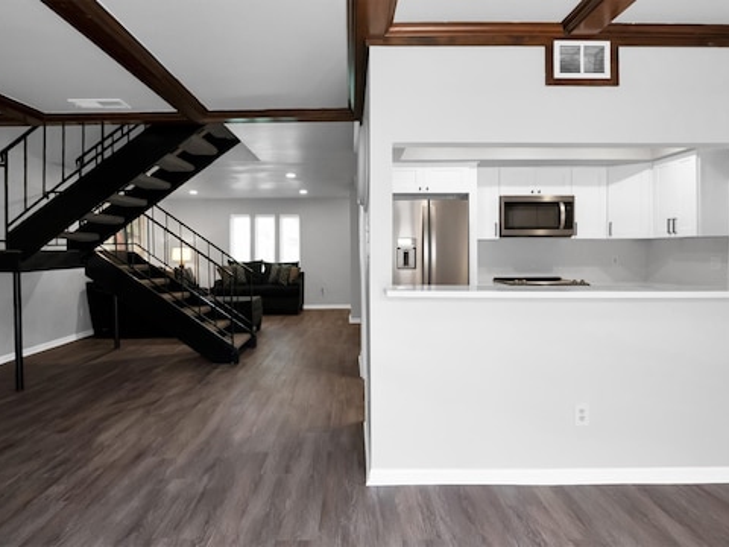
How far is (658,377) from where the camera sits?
2.94 m

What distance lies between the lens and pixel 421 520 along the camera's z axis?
2566 mm

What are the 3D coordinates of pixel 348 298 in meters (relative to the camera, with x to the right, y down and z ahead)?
(-0.35, 0.55, 12.14)

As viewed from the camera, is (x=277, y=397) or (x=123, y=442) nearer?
(x=123, y=442)

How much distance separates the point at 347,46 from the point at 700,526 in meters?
3.00

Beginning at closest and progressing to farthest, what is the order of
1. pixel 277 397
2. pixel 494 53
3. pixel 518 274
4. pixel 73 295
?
pixel 494 53 < pixel 277 397 < pixel 518 274 < pixel 73 295

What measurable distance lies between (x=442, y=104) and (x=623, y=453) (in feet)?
6.92

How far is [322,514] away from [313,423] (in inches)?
56.9

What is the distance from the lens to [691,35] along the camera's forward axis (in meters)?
2.83

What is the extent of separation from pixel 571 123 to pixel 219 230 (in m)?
10.2

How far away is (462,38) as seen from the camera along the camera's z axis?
2848 millimetres

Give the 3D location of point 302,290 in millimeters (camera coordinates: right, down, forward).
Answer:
(-1298, 368, 11664)

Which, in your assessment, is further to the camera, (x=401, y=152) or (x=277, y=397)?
(x=277, y=397)

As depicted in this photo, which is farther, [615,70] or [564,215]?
[564,215]

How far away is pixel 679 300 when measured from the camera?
2.93 meters

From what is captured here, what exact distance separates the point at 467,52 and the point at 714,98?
4.39ft

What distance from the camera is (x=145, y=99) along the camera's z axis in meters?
4.17

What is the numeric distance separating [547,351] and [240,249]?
1002 cm

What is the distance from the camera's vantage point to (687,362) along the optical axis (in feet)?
9.65

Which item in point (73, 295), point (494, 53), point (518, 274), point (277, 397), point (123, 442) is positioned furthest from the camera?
point (73, 295)

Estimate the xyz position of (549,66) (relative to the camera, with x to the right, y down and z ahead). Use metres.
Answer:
(0.98, -1.10, 2.91)

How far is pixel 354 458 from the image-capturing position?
3372 millimetres

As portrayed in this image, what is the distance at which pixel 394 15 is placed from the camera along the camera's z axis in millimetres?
2649
